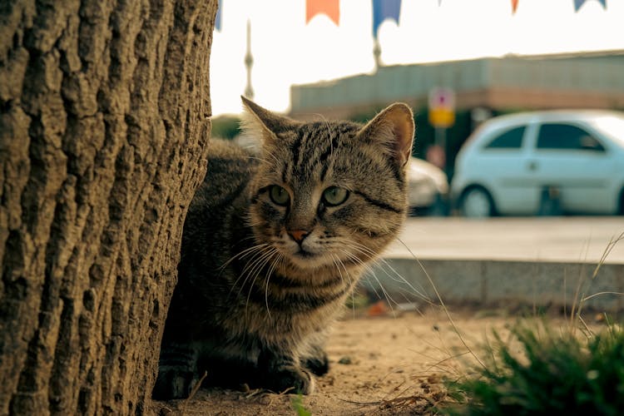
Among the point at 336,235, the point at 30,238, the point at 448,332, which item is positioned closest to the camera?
the point at 30,238

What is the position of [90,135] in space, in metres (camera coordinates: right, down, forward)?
(-0.60, -0.20, 2.20)

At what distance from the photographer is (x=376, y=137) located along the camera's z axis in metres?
3.67

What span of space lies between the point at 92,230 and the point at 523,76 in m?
29.5

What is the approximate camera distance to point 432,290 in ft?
19.0

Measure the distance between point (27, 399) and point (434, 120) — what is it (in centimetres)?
2145

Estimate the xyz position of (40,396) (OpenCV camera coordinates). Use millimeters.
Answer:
(-727, 504, 2172)

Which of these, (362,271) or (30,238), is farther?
(362,271)

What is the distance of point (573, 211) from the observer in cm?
1391

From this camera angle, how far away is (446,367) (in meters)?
3.47

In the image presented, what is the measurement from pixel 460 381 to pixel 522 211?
1206cm

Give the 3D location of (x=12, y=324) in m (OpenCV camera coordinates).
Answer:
(-0.78, 0.30, 2.11)

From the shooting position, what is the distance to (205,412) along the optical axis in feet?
10.0

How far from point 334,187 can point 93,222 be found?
1441 mm

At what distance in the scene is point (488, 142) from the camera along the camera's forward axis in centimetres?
1470

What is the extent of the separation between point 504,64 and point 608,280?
85.5ft

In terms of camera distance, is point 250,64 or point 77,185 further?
point 250,64

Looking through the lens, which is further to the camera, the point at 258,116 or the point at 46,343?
the point at 258,116

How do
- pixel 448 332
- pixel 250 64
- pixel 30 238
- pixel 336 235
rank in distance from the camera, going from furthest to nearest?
pixel 250 64, pixel 448 332, pixel 336 235, pixel 30 238

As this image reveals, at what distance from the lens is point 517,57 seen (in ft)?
99.7

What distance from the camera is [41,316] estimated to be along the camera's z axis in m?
2.16

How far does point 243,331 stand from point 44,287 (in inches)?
57.6

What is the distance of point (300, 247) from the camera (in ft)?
10.9
